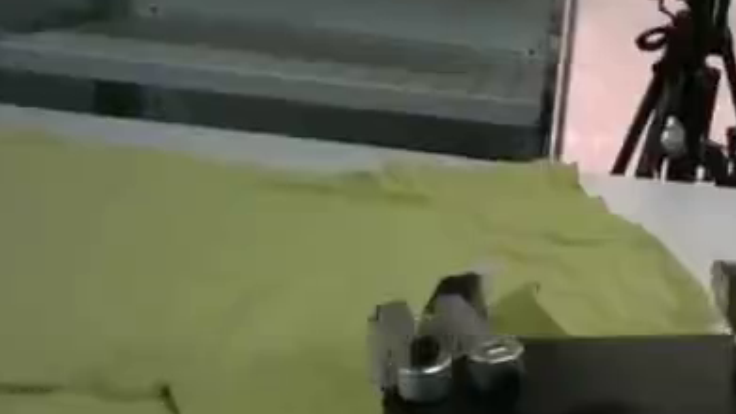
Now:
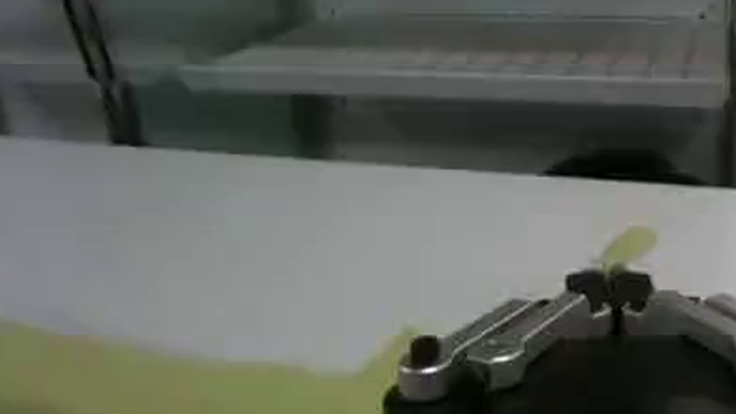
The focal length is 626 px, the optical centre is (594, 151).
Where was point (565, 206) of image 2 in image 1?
[357, 165]
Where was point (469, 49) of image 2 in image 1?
[300, 57]
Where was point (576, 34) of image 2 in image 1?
[409, 55]
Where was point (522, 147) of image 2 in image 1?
hidden
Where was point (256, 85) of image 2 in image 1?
[54, 68]
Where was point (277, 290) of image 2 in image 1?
[67, 206]
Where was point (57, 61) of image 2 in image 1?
out of view
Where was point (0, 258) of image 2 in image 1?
out of view
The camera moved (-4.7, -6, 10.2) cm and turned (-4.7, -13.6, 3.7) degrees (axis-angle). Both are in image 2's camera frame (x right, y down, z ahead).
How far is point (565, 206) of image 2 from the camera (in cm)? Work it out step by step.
In image 1: (357, 165)
Lens distortion: small
Without the rotation = (357, 165) rotated by (4.7, 13.6, -3.7) degrees = (515, 124)
Parallax in y = 124 − 206 = -82 px
Pixels from centre = 124 − 151 = -27 px
Depth = (focal length × move down − pixels from centre × move ahead) / parallax = (626 × (-6) − (-27) × 10.2) / (-82) = (-3756 − (-275.4)) / (-82) = -3480.6 / (-82) = 42.4 cm
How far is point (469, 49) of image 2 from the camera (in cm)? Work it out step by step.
In image 1: (300, 57)
Lens distortion: small
Without the rotation = (300, 57) rotated by (4.7, 13.6, -3.7) degrees = (457, 26)
Parallax in y = 26 − 49 = -23 px
Pixels from centre = 26 − 151 = -125 px
Depth = (focal length × move down − pixels from centre × move ahead) / parallax = (626 × (-6) − (-125) × 10.2) / (-23) = (-3756 − (-1275)) / (-23) = -2481 / (-23) = 107.9 cm
